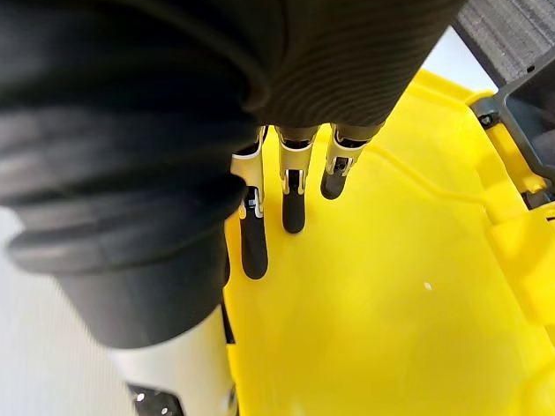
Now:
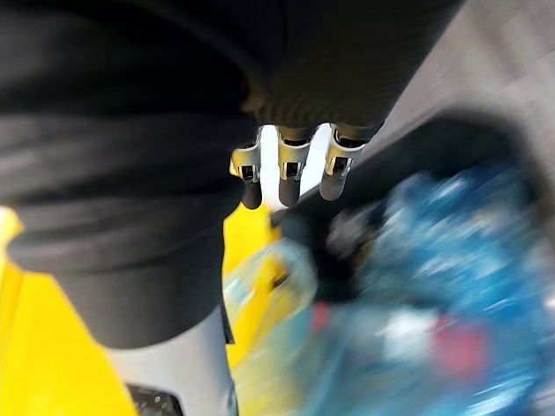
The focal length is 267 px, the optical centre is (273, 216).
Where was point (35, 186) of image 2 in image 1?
on the gripper
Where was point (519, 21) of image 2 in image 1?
out of view
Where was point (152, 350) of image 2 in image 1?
on the gripper
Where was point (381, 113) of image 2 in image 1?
on the gripper
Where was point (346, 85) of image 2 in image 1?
on the gripper
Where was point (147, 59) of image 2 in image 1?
on the gripper
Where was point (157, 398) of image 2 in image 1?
on the gripper
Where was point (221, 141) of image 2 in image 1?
on the gripper
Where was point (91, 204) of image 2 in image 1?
on the gripper
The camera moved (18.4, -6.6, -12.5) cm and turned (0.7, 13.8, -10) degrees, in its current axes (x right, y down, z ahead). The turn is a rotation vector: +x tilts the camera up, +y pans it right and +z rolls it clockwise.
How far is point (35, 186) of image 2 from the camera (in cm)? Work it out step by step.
In image 1: it moves with the camera, so can't triangulate
Depth by eye ~ 4.2 cm
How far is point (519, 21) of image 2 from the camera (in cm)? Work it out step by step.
In image 1: out of view, so can't triangulate
Depth by eye ~ 51.4 cm
